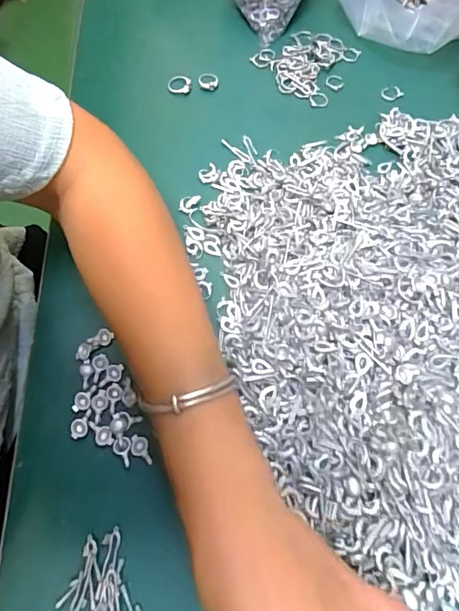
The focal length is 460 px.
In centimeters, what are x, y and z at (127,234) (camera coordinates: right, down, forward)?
(-5.7, -4.3, 25.2)

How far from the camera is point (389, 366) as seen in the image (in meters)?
0.338

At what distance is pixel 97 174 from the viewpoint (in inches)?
9.69

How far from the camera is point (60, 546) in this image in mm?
315

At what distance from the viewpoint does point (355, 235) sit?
363 mm

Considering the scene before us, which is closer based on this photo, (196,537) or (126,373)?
(196,537)

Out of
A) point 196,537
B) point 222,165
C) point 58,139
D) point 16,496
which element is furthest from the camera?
point 222,165

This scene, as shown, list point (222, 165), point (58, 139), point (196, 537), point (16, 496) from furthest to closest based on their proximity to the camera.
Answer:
point (222, 165)
point (16, 496)
point (196, 537)
point (58, 139)

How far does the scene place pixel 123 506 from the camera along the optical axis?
1.061 feet

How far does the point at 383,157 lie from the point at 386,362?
0.584ft

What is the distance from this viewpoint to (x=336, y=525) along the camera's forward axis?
0.325 m

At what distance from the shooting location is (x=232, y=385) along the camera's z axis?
0.281m

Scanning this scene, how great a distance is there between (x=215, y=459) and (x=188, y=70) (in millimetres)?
349

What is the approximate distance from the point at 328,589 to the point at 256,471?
5.6 centimetres

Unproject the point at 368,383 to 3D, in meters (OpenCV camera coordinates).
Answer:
(0.089, 0.041, 0.340)

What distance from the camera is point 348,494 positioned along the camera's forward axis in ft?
1.085

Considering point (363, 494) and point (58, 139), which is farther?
point (363, 494)

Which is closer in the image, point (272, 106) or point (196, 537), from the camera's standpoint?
point (196, 537)

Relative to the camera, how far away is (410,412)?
337 mm

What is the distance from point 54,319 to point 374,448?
9.02 inches

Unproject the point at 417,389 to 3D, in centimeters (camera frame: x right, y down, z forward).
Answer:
(11.8, 4.3, 33.9)

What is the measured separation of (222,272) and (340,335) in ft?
0.309

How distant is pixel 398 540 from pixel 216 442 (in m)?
0.134
